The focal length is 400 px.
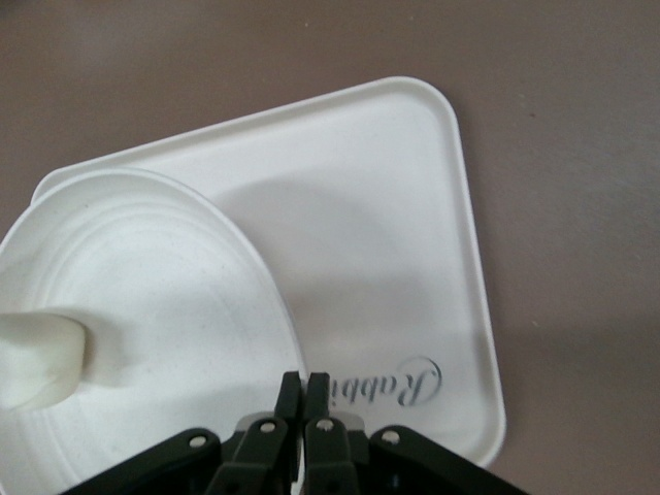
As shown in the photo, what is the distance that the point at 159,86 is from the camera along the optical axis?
0.912ft

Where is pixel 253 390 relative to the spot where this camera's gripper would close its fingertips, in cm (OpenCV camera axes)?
(-2.6, 0.5, 2.0)

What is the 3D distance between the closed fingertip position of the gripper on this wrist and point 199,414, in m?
0.065

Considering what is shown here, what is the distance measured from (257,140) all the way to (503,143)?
0.477ft

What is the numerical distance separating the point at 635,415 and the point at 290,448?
18.5cm

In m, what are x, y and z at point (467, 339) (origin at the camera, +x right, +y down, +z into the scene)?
(0.073, 0.049, 0.216)

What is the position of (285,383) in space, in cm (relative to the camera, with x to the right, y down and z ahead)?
(-1.8, 5.0, 14.9)

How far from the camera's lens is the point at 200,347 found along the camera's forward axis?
193 mm

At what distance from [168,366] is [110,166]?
165 millimetres

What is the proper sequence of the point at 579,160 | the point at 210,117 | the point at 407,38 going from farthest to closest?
the point at 210,117 → the point at 407,38 → the point at 579,160

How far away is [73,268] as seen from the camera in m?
0.203

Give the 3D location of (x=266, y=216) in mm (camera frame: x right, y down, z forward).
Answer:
(-41, -21, 248)

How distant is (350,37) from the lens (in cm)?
24.2

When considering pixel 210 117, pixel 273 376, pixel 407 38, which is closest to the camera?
pixel 273 376

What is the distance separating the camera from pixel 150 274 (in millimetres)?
195

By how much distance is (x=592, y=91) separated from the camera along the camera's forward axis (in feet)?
0.675

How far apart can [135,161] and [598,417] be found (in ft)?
1.050

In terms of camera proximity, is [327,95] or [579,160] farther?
[327,95]

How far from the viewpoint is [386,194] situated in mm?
228

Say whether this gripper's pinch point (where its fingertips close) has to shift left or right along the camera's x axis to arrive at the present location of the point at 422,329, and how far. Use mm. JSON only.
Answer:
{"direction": "right", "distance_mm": 61}

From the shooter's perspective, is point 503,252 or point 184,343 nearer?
point 184,343

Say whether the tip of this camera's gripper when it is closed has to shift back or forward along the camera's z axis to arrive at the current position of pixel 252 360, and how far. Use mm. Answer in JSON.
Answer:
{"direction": "forward", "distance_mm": 21}

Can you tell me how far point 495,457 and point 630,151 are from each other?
175mm

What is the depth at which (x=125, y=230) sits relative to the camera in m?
0.192

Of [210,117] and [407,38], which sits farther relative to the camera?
[210,117]

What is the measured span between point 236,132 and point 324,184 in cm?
6.9

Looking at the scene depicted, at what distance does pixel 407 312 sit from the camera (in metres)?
0.224
